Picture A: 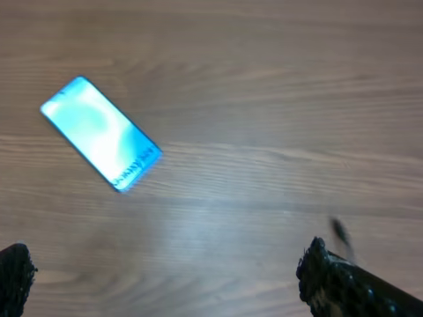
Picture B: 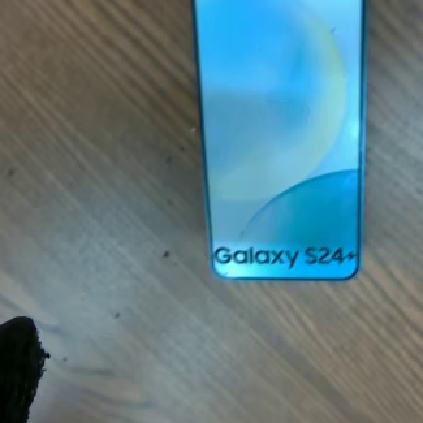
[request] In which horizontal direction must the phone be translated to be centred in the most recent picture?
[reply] left
